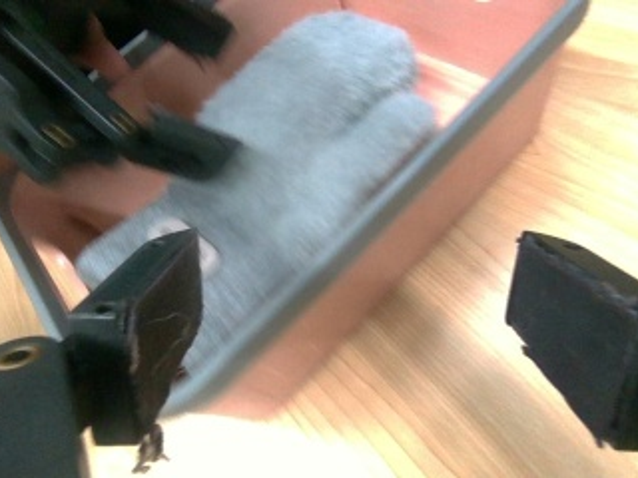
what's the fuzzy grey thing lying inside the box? it looks like a fuzzy mitten.
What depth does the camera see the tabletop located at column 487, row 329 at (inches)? 8.0
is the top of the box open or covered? open
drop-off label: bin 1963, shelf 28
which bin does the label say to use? bin 1963
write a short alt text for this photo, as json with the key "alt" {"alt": "a fuzzy grey mitten in an open box with dark edges on a light wooden surface, with black gripper parts in view"}
